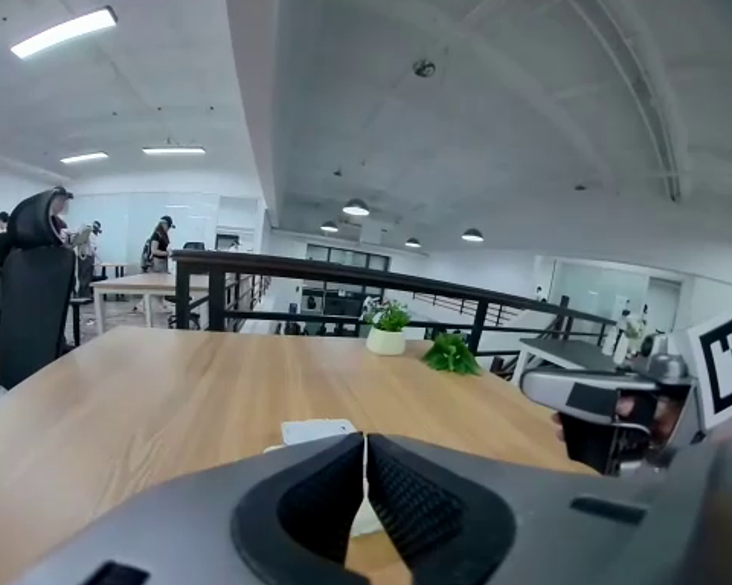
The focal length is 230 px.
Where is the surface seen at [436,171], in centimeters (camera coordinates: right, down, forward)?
(136.1, -237.4, 419.4)

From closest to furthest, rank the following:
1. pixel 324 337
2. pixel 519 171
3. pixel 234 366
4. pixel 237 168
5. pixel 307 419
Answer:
pixel 307 419
pixel 234 366
pixel 324 337
pixel 519 171
pixel 237 168

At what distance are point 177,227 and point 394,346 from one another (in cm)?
538.1

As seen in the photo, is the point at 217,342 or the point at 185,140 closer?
the point at 217,342

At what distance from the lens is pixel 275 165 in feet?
8.98

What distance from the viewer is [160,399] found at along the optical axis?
28.7cm

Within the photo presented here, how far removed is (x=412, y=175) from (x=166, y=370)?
5016 mm

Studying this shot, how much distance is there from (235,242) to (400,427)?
533.9 centimetres

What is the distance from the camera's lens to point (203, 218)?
4195 millimetres

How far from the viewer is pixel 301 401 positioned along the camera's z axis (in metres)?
0.38

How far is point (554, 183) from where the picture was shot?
135.16 inches

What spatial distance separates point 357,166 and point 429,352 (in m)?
4.56

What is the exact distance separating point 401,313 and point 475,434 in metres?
0.44

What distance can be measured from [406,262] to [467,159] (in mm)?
3286

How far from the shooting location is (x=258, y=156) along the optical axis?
224.6cm

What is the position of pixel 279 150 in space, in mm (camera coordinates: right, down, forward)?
(-1091, -1869, 2687)

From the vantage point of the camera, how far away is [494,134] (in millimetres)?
2895

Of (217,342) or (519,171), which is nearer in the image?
(217,342)

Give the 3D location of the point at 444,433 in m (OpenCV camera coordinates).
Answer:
(0.137, 0.240, 0.340)

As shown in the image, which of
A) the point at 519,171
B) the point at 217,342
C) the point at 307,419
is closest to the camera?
the point at 307,419

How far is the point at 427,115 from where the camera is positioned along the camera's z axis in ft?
9.34

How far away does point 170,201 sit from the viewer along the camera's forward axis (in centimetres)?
381.0
